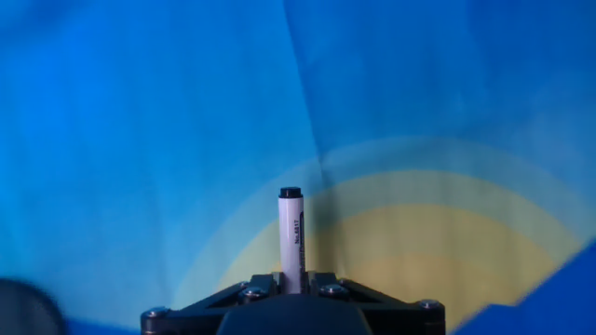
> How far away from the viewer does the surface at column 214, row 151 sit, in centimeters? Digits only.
38.2
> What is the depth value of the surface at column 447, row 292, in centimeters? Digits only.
41.5
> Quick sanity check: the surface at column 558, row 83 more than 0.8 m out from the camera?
No
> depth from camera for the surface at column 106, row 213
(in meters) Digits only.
0.390
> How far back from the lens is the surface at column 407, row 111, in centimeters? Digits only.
38.0
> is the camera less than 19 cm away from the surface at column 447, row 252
No
